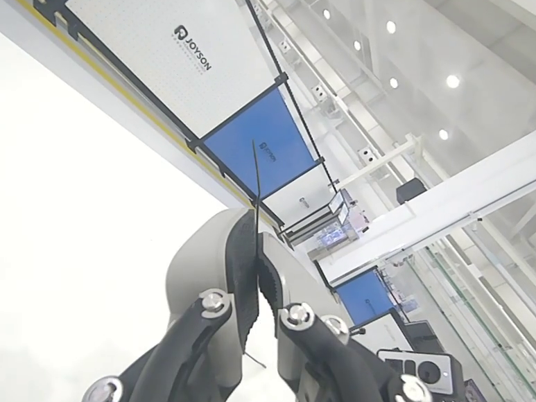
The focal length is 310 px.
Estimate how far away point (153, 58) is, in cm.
195.8
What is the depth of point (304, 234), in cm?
354.3
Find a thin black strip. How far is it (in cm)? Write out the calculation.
Location: (280, 79)
Edges: (203, 141), (286, 75)
Apparent span = √((286 − 203)² + (141 − 75)²) = 106 px
Physical span ≈ 83.6 cm
Depth = focal length × physical span ÷ apparent span = 310 × 83.6 ÷ 106 = 244.5 cm
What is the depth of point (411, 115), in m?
4.998
